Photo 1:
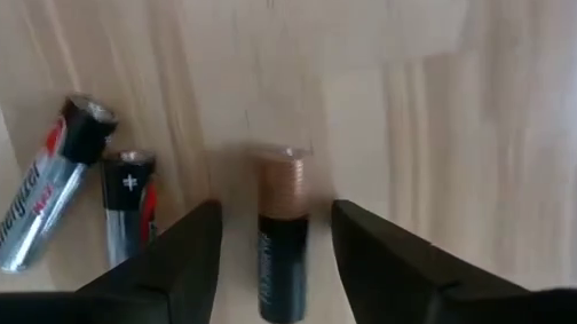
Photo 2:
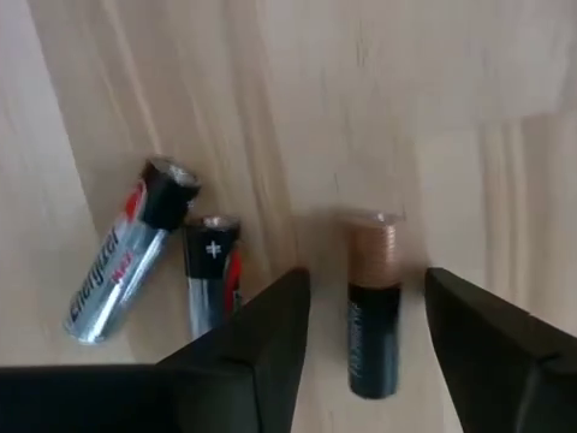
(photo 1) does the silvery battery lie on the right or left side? left
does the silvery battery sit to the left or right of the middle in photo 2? left
